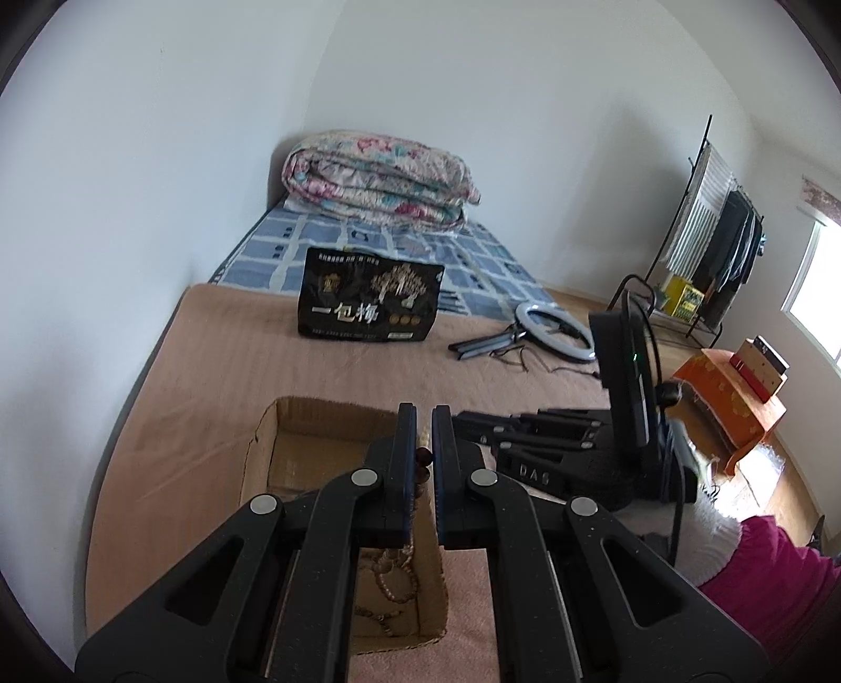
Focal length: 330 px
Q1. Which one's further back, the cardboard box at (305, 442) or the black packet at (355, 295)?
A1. the black packet

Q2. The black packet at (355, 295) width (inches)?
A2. approx. 5.8in

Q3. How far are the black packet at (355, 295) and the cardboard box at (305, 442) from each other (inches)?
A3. approx. 9.8in

